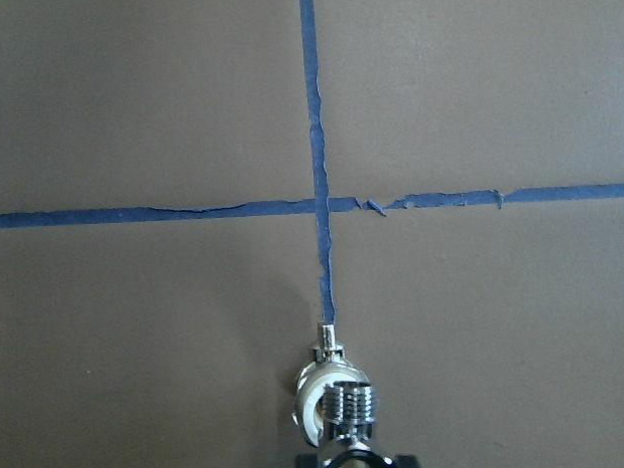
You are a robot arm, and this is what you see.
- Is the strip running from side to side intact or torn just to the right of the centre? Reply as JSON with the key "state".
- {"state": "torn"}
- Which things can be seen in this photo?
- Strips of blue tape on a plain brownish-grey surface and a metal-tipped tool with a white ring-shaped part.
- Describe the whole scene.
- The camera looks at a plain brownish-grey surface marked with two strips of blue tape that form a cross. The tape has ragged edges and a few loose scraps. A tool with a silver tip reaches in from the bottom, close to the lower end of one strip.
- Find the depth of the pipe near x=352, y=403. I need it in centimetres.
- Approx. 16cm.
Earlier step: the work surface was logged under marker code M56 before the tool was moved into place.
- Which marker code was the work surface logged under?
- The work surface was logged under marker code M56.
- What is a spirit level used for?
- A spirit level is used to check whether a surface is perfectly horizontal or vertical.
